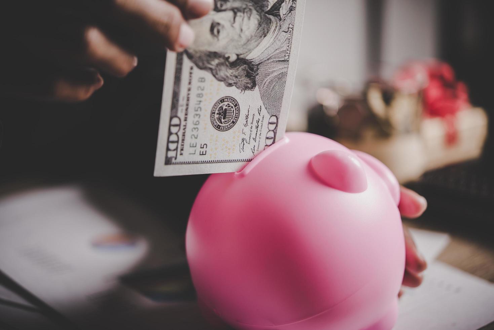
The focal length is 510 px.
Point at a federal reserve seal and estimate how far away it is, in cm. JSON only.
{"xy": [225, 113], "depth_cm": 24.1}
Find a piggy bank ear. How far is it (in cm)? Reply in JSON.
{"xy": [340, 170], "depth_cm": 22.9}
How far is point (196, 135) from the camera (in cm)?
23.7
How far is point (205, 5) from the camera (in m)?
0.206
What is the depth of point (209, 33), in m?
0.221
